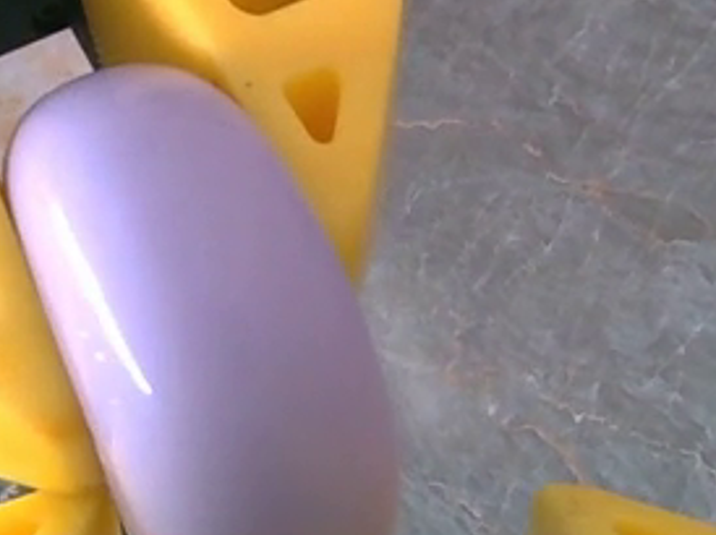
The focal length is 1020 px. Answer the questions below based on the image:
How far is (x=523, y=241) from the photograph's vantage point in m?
0.453

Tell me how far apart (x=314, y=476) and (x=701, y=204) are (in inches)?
14.27

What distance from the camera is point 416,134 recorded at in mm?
524

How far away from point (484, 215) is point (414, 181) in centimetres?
5.3

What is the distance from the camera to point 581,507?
0.086m

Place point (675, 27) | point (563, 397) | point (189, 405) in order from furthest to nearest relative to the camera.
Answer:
point (675, 27) → point (563, 397) → point (189, 405)

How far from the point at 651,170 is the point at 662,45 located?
0.203 feet

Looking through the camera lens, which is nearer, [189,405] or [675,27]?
[189,405]

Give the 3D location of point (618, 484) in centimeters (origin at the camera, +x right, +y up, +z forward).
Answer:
(9.4, -7.7, 38.4)

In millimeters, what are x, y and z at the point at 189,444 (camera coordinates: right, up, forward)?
(-11, -11, 68)

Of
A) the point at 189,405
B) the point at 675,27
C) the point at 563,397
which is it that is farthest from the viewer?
the point at 675,27

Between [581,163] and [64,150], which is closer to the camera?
[64,150]

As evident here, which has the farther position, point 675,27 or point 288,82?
point 675,27

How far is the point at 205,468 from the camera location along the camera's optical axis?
68 mm

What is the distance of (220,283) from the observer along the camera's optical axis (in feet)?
0.224

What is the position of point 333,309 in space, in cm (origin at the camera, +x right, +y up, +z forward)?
(-0.2, -0.3, 7.1)

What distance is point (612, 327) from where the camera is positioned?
0.409 metres

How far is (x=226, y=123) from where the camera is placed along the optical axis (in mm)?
74

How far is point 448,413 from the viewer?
0.444 metres

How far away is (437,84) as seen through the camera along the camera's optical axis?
0.529m

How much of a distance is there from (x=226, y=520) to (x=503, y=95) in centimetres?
44.6
